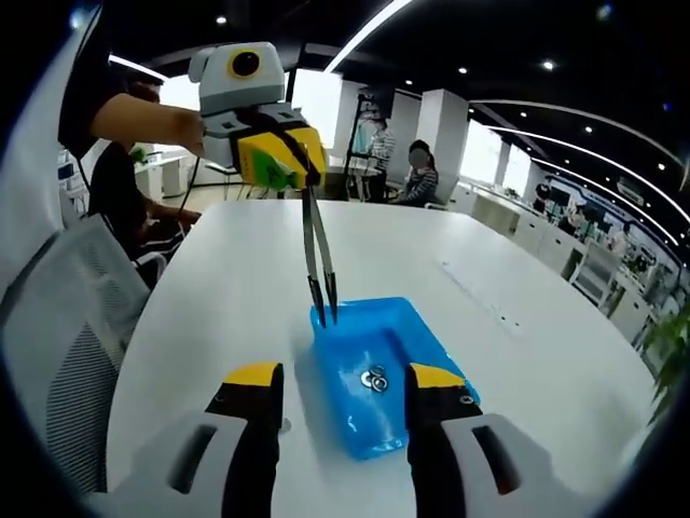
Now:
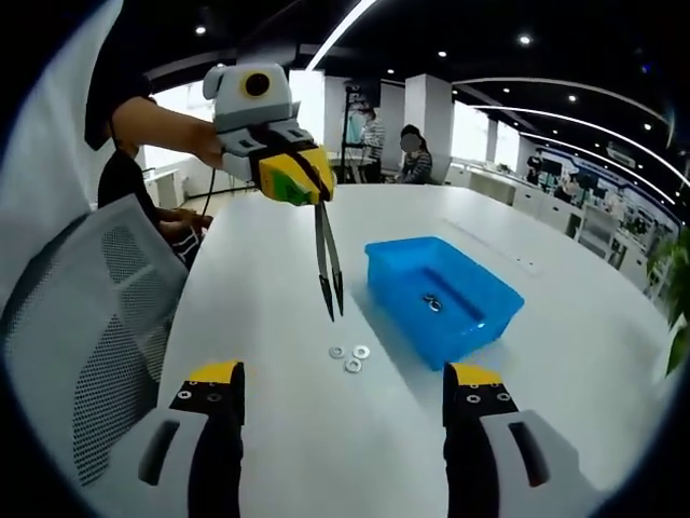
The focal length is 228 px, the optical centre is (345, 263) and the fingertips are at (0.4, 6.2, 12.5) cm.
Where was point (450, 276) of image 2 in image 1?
[409, 344]
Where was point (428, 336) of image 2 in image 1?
[362, 424]
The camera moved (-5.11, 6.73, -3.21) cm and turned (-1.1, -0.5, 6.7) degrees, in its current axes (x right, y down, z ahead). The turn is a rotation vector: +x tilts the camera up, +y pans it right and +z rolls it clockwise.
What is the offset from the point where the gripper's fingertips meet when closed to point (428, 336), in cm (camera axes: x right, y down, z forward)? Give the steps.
Match in image 1: (362, 424)
Lens distortion: too large to triangulate
Depth: about 18.2 cm
Right of the camera: about 7.2 cm
Down from the camera: about 6.3 cm
Offset = (right, down, depth) - fingertips = (7.2, 6.3, 18.2) - (0.4, 6.2, 12.5) = (6.8, 0.1, 5.7) cm
If I closed now, would that point be between the fingertips? no
